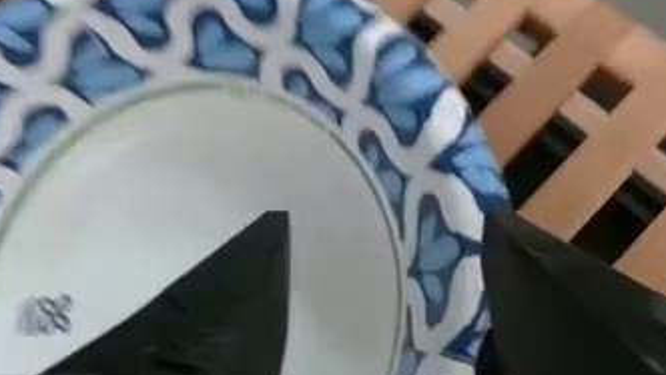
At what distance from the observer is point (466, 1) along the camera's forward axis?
0.206 m

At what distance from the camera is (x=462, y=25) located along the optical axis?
0.641 ft

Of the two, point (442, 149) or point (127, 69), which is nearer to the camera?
point (442, 149)

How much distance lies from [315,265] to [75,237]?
76 millimetres

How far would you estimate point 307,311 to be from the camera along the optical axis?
182 millimetres

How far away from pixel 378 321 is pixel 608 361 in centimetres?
10.7

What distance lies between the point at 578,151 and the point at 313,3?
0.274ft

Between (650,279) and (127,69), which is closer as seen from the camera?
(650,279)

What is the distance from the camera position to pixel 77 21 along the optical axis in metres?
0.198

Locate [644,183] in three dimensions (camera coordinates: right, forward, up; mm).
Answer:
(84, 176, 1)

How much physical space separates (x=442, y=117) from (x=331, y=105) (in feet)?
0.118

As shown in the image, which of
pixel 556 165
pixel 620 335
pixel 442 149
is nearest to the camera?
pixel 620 335

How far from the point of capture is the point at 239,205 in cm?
19.4

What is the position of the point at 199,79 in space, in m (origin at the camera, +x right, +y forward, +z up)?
(-0.041, 0.201, 0.033)

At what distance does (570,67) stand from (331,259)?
0.088 metres

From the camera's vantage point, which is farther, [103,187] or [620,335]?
[103,187]

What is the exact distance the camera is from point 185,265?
0.633 feet

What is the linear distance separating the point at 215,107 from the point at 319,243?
54mm

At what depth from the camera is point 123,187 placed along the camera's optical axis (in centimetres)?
20.3

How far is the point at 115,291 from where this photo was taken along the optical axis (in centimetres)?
19.5

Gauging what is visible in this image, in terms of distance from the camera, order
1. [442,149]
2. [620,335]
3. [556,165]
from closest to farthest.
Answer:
[620,335] < [442,149] < [556,165]

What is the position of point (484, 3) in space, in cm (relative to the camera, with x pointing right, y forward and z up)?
(4.6, 19.6, 5.6)

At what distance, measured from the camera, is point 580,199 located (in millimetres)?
176
